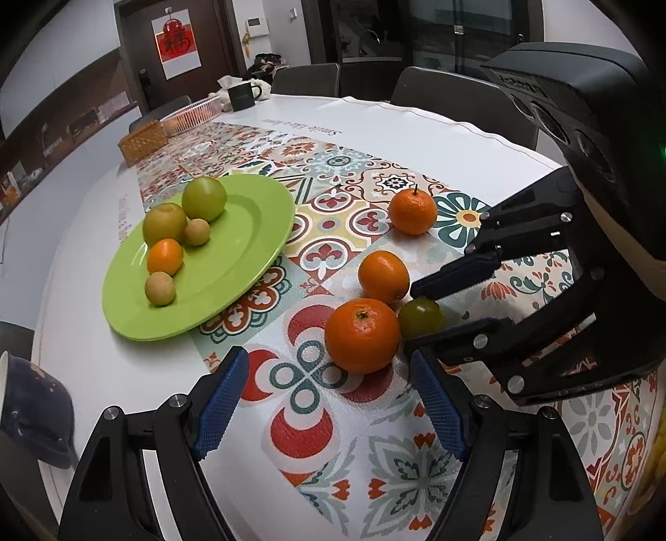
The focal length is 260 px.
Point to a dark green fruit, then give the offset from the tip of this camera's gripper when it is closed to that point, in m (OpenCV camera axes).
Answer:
(421,318), offset (0.050, -0.015, 0.003)

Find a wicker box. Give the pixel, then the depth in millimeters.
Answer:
[144, 142], 549 millimeters

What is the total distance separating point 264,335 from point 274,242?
0.071 m

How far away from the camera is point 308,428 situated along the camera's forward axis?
12.3 cm

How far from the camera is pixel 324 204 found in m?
0.245

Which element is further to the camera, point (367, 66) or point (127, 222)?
point (367, 66)

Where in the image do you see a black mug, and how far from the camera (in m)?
(244, 96), 0.662 m

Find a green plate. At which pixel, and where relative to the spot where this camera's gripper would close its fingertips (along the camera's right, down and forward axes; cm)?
[254,233], offset (-6.7, -7.9, 8.8)

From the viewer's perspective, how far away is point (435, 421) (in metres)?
0.083

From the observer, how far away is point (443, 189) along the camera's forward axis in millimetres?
248

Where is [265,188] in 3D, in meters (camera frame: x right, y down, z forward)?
(-0.067, -0.099, 0.248)

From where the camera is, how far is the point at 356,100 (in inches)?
22.07

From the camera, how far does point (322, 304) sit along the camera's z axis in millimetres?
173

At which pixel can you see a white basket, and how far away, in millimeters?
(194, 119), 648 millimeters

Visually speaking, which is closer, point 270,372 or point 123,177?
point 270,372

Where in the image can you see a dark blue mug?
(29, 410)

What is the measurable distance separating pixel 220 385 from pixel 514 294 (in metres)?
0.198

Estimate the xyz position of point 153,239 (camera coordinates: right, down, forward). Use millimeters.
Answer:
(-163, -40, 194)

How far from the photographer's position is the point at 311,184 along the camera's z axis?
275 millimetres

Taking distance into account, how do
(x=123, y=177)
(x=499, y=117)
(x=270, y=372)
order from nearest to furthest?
(x=270, y=372)
(x=499, y=117)
(x=123, y=177)

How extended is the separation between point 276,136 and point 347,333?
0.429 metres

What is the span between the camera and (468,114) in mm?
414

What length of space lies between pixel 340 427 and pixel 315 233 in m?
0.157
